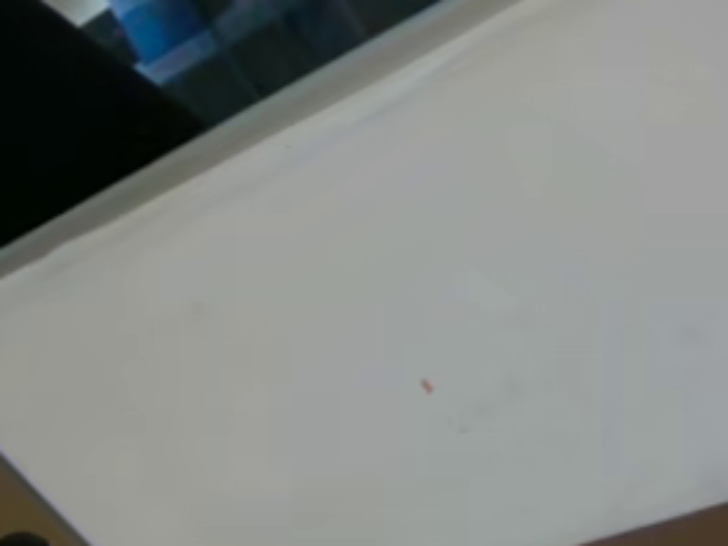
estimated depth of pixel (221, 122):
59 cm
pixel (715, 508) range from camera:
58 cm
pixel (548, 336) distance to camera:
55 cm
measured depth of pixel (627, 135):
48 cm
